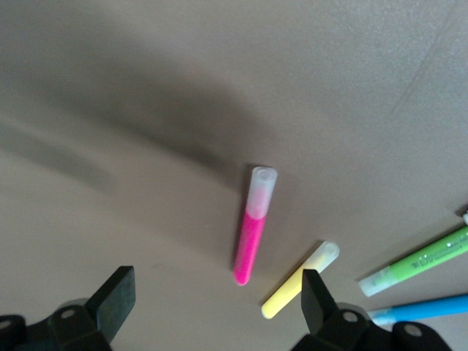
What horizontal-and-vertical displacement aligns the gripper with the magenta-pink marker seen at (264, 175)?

2.8 centimeters to the right; 6.3 centimeters up.

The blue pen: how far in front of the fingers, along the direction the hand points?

About 13.0 centimeters.

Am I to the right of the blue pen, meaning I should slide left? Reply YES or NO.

NO.

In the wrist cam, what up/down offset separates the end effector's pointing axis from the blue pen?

8.7 centimeters down.

